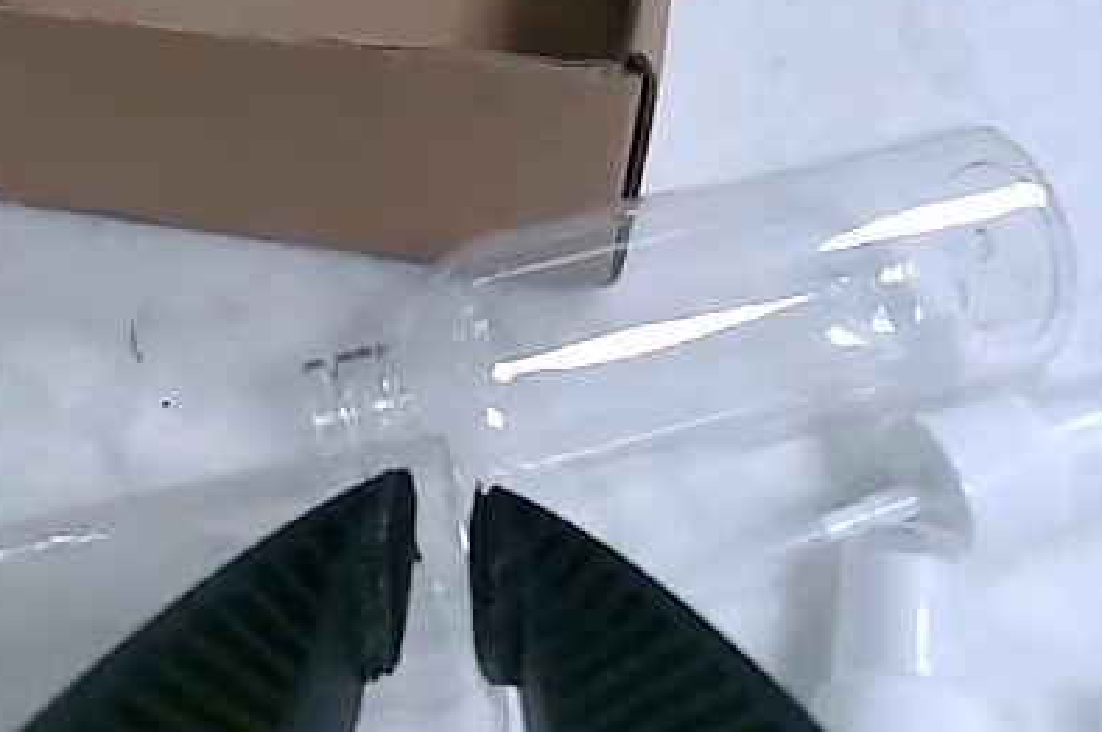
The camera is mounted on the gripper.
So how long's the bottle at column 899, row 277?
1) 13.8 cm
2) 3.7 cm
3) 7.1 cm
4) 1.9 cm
1) 13.8 cm
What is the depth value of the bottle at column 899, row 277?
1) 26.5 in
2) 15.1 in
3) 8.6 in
3) 8.6 in
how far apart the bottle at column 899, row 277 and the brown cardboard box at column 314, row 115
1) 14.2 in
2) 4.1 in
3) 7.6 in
2) 4.1 in
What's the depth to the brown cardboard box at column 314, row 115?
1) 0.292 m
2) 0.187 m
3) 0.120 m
2) 0.187 m
